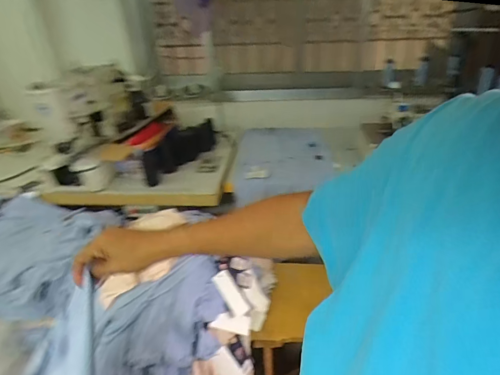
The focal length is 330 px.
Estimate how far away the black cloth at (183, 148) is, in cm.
129.1
